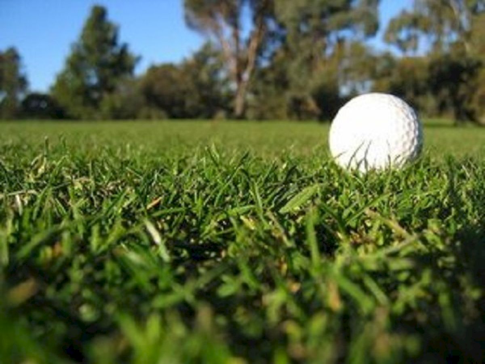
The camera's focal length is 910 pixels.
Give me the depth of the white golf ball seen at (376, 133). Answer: I'd estimate 41.9 centimetres.
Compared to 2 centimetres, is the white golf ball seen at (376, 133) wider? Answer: yes
